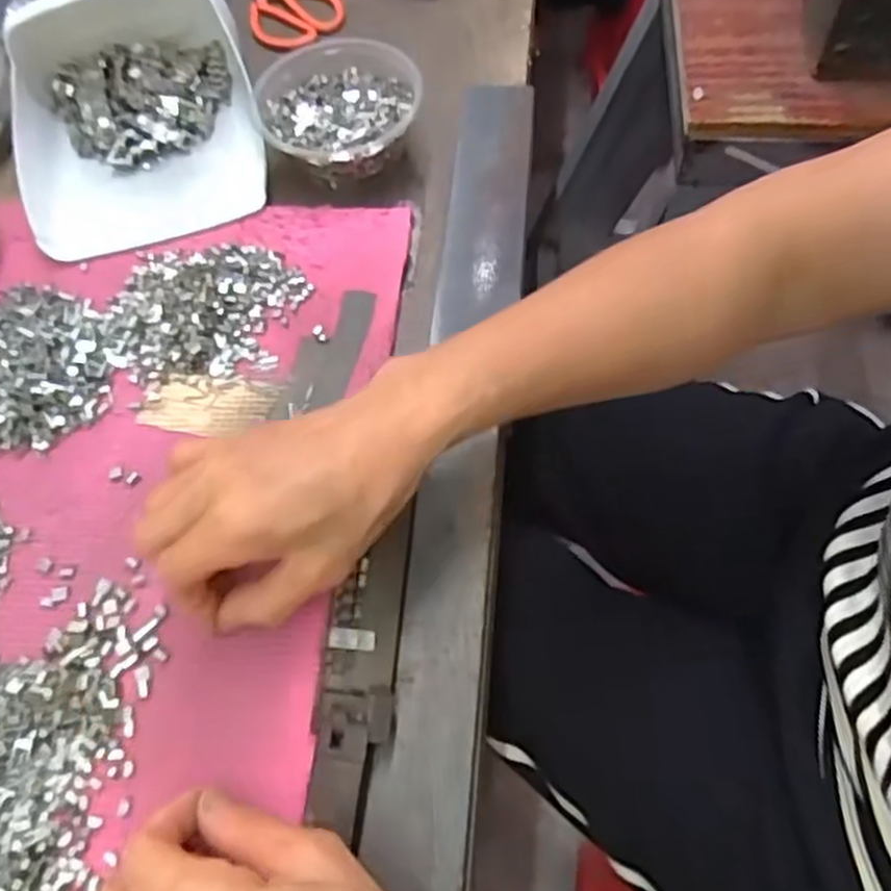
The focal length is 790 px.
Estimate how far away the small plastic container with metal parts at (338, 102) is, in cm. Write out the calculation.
Endpoints: (253, 94), (422, 94)
Actual size ≈ 11.1 cm
Apparent size = 422 - 253 = 169 px
Distance from the camera = focal length · actual size / apparent size = 790 · 11.1 / 169 = 51.9 cm
